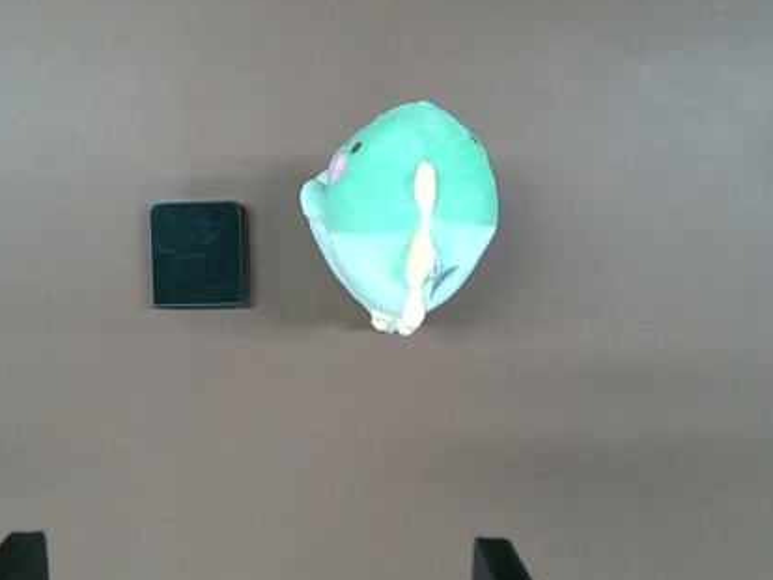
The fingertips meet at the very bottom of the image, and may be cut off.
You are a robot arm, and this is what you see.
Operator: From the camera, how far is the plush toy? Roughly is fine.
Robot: 16 inches
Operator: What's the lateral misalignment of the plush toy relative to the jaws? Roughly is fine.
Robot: right by 2 inches
